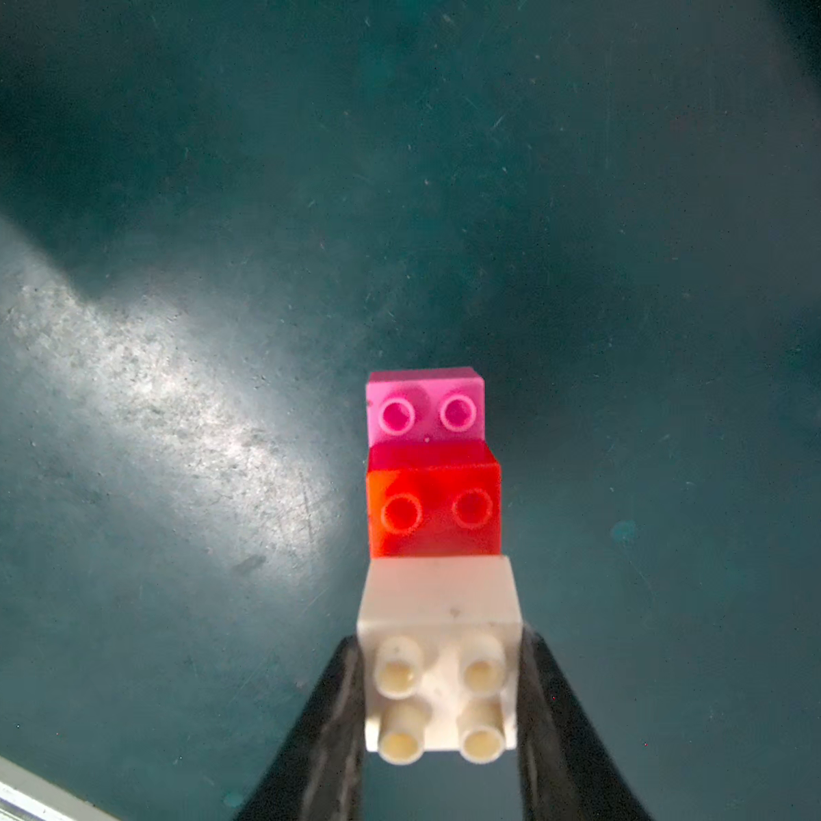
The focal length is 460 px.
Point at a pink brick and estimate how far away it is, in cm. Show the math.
Position in the image: (425, 406)
Opposite edges: (368, 409), (484, 403)
Size in pixels = √((484 - 368)² + (409 - 403)²) = 116 px
Real size ≈ 3.0 cm
Distance = focal length × real size / size in pixels = 460 × 3.0 / 116 = 11.9 cm
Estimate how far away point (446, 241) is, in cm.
20.4
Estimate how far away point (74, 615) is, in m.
0.24
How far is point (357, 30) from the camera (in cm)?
17.9
